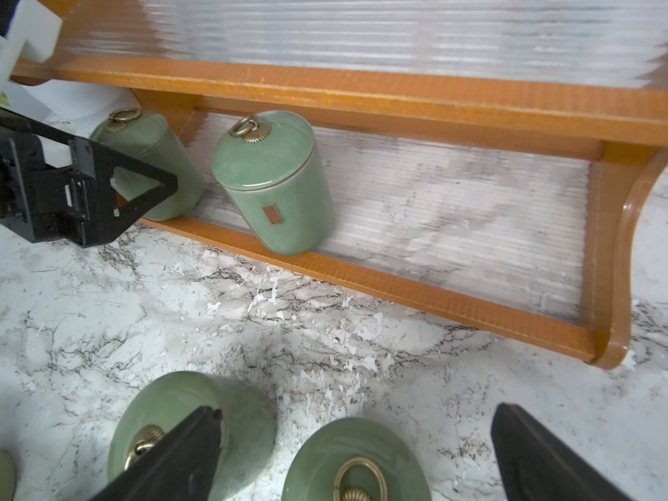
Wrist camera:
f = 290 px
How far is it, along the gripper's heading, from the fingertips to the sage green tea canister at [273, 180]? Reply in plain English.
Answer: Roughly 13.5 cm.
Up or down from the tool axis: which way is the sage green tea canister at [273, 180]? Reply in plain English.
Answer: Shift up.
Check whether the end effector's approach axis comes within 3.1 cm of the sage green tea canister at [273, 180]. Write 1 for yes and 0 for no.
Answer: 0
